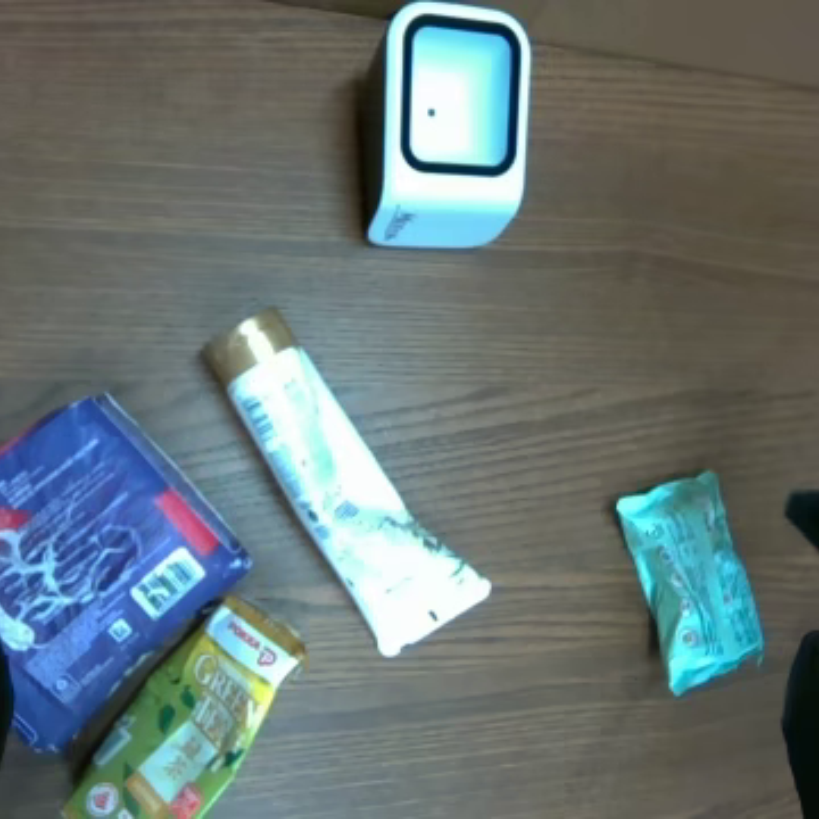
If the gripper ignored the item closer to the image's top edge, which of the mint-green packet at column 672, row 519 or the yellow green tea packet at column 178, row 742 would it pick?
the yellow green tea packet

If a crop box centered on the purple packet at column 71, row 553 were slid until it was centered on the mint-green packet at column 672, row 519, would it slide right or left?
right

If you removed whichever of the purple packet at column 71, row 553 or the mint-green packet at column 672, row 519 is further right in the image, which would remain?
the purple packet

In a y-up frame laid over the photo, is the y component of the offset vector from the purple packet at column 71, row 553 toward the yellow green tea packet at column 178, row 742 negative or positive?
negative

